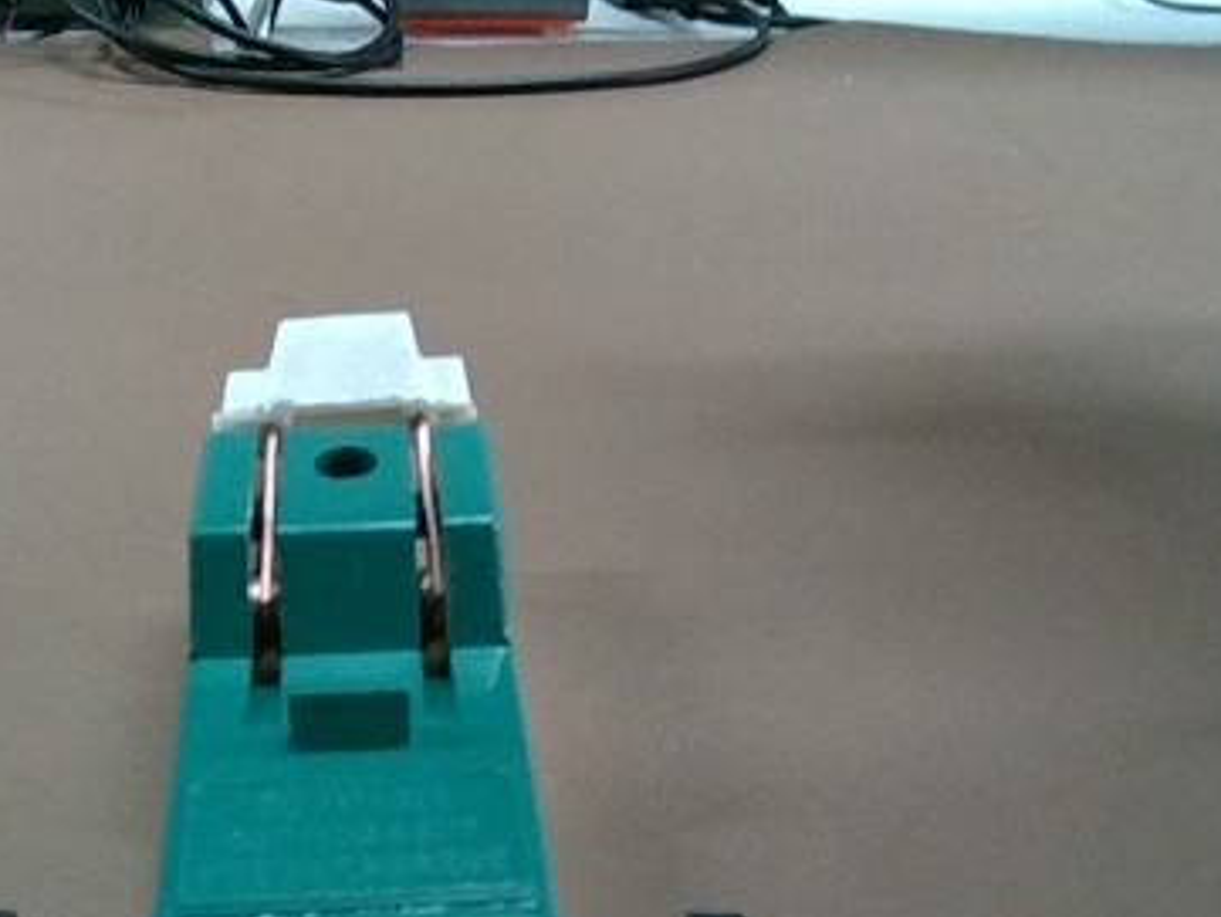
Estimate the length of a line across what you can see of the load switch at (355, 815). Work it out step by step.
Actual span ≈ 4.2 cm
Opposite edges: (170, 815), (539, 815)
Span in pixels = 539 - 170 = 369 px
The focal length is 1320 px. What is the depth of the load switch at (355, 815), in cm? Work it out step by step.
Distance from the camera = focal length * actual span / span in pixels = 1320 * 4.2 / 369 = 15.0 cm
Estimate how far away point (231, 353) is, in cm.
31.6
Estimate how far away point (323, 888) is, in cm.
14.3
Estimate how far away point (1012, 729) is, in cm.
20.8
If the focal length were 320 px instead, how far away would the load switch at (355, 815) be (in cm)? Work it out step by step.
Distance from the camera = focal length * actual span / span in pixels = 320 * 4.2 / 369 = 3.6 cm
